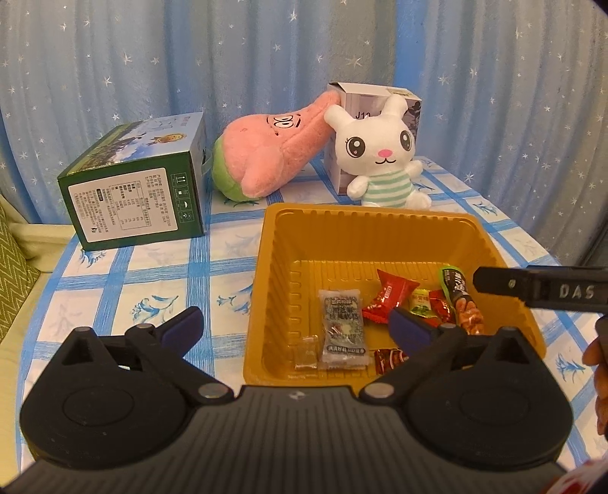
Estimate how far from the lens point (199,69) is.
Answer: 22.2 inches
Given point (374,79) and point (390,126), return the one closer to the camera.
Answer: Point (390,126)
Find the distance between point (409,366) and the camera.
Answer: 2.7 inches
